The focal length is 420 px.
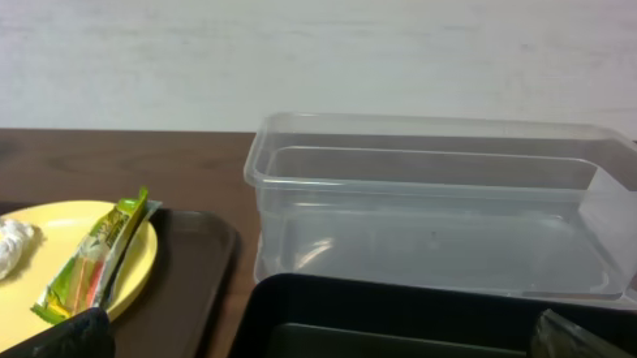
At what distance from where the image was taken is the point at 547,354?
8.7 centimetres

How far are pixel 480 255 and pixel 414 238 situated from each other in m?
0.05

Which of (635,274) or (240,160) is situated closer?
(635,274)

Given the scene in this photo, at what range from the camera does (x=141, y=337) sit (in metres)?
0.29

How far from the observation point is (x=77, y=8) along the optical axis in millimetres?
538

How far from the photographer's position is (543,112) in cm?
59.8

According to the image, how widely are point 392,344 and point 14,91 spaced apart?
0.61m

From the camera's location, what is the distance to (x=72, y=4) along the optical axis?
21.08 inches

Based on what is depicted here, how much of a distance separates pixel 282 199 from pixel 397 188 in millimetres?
80

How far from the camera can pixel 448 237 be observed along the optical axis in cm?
31.0

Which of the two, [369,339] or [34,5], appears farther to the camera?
[34,5]

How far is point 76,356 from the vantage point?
0.08 metres

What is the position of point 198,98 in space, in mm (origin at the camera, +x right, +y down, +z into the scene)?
(-167, -112, 591)

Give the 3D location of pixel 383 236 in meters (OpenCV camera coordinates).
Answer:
(0.048, 0.043, 0.314)

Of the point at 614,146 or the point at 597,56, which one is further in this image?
the point at 597,56

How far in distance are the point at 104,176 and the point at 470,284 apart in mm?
418

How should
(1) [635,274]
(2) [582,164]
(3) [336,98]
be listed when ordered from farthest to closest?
(3) [336,98] → (2) [582,164] → (1) [635,274]

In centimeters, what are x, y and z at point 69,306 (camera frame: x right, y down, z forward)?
(-17.8, 9.1, 29.6)

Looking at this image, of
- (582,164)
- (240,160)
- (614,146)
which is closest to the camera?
(614,146)

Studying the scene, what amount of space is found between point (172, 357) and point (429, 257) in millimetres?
198

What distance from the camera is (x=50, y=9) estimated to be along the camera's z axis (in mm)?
539

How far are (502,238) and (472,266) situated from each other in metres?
0.03

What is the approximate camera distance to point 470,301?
28.0cm
